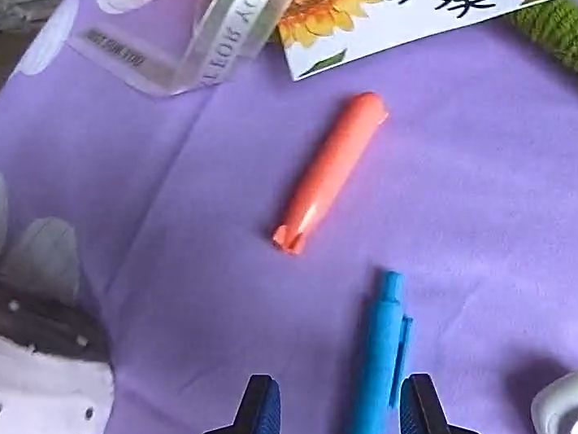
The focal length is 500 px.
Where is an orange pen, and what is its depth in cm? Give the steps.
Location: (357, 123)
Edge pixels: (280, 247), (377, 95)
Apparent size = √((377 − 280)² + (247 − 95)²) = 180 px
Actual size ≈ 6.6 cm
Distance from the camera = focal length × actual size ÷ apparent size = 500 × 6.6 ÷ 180 = 18.3 cm
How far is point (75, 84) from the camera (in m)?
0.24
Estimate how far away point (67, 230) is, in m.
0.20
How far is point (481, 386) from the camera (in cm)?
14.7
